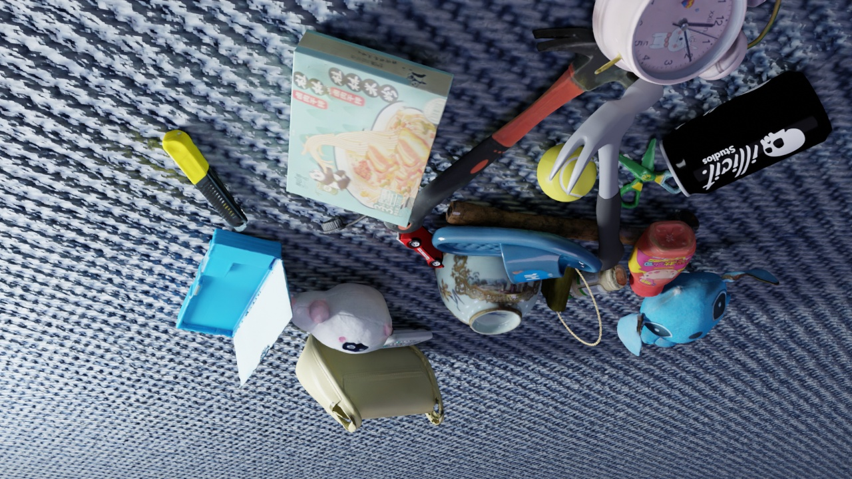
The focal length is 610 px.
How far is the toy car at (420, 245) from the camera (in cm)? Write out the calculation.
Edge pixels: (401, 232), (442, 266)
Physical size across the line of sight ≈ 7.1 cm
Apparent size = sqrt((442 - 401)^2 + (266 - 232)^2) = 53 px
Distance from the camera = focal length * physical size / apparent size = 610 * 7.1 / 53 = 81.7 cm
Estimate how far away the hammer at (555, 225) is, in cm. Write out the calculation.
Edge pixels: (445, 217), (697, 228)
Physical size across the line of sight ≈ 33.4 cm
Apparent size = sqrt((697 - 445)^2 + (228 - 217)^2) = 252 px
Distance from the camera = focal length * physical size / apparent size = 610 * 33.4 / 252 = 80.8 cm
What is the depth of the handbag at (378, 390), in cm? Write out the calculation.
Edge pixels: (299, 381), (440, 395)
Physical size across the line of sight ≈ 23.6 cm
Apparent size = sqrt((440 - 299)^2 + (395 - 381)^2) = 142 px
Distance from the camera = focal length * physical size / apparent size = 610 * 23.6 / 142 = 101.4 cm
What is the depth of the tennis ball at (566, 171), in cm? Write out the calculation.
Edge pixels: (536, 174), (597, 173)
Physical size across the line of sight ≈ 6.8 cm
Apparent size = sqrt((597 - 536)^2 + (174 - 173)^2) = 61 px
Distance from the camera = focal length * physical size / apparent size = 610 * 6.8 / 61 = 68.0 cm
